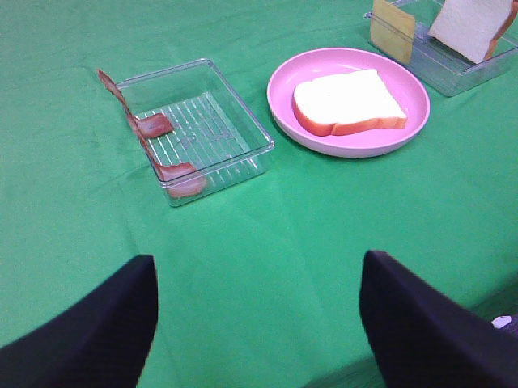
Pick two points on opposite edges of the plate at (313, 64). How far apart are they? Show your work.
Real size ≈ 20.7 cm
Edge pixels: (268, 102), (429, 102)
Size in pixels = 429 - 268 = 161 px
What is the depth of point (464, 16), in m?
0.61
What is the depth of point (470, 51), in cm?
61.8
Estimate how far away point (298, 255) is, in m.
0.41
